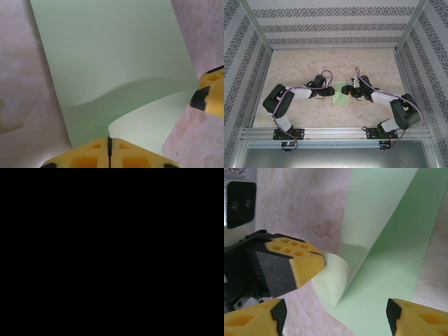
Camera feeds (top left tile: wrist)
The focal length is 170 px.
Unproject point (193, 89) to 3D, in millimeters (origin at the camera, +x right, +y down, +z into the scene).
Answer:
(72, 5, 147)

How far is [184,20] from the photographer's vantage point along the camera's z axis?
0.740 ft

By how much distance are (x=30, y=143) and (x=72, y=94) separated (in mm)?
38

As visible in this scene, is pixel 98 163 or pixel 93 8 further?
pixel 93 8

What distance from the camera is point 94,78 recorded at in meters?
0.116

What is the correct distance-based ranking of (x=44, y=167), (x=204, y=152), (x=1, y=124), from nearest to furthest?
(x=44, y=167) → (x=1, y=124) → (x=204, y=152)

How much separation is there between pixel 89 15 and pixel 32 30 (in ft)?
0.131

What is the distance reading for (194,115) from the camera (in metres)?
0.237

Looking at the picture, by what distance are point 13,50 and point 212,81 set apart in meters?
0.154

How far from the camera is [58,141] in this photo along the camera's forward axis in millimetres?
107

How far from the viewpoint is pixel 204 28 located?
0.887 ft

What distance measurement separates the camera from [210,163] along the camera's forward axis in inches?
10.77

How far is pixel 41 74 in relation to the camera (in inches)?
3.98

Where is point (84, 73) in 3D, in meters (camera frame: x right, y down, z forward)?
(-0.019, -0.007, 0.112)

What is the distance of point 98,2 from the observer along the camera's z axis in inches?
4.81

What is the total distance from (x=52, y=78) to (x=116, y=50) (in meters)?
0.051

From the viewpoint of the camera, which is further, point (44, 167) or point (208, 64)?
point (208, 64)

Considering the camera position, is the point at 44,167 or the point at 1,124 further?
the point at 1,124

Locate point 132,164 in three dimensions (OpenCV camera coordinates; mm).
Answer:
(9, 35, 71)

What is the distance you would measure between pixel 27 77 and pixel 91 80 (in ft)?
0.131

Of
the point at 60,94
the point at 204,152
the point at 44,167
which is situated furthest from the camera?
the point at 204,152

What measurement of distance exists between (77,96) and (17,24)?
5.6 centimetres

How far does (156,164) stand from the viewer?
0.063 m
